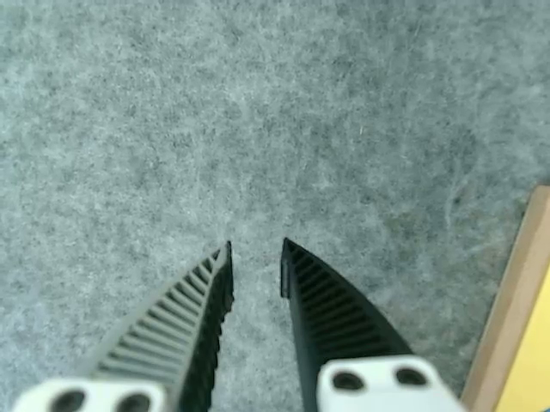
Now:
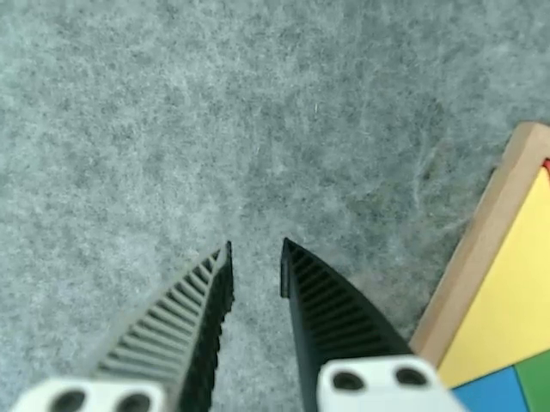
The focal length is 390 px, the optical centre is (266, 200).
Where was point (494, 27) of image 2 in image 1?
[528, 69]
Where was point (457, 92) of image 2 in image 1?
[490, 125]
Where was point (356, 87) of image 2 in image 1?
[399, 114]
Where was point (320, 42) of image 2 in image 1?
[369, 71]
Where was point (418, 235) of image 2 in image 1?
[445, 254]
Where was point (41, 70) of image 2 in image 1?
[113, 78]
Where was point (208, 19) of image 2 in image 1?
[269, 43]
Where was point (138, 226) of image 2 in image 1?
[188, 228]
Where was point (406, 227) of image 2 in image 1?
[436, 246]
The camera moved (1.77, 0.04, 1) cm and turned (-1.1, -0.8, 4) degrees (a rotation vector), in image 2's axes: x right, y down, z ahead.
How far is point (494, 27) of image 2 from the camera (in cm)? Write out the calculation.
Match in image 1: (528, 69)
Lens distortion: small
Without the rotation = (528, 69) rotated by (1.1, 0.8, -4) degrees = (528, 41)
Disparity in x = 528 − 494 = 34 px
Pixels from centre = 528 − 266 = 262 px
Depth = (focal length × move right − pixels from centre × move ahead) / disparity = (390 × 1.77 − 262 × 1) / 34 = (690.3 − 262) / 34 = 428.3 / 34 = 12.6 cm
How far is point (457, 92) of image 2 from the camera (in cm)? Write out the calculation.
Match in image 1: (490, 125)
Lens distortion: small
Without the rotation = (490, 125) rotated by (1.1, 0.8, -4) degrees = (492, 101)
Disparity in x = 492 − 457 = 35 px
Pixels from centre = 492 − 266 = 226 px
Depth = (focal length × move right − pixels from centre × move ahead) / disparity = (390 × 1.77 − 226 × 1) / 35 = (690.3 − 226) / 35 = 464.3 / 35 = 13.3 cm
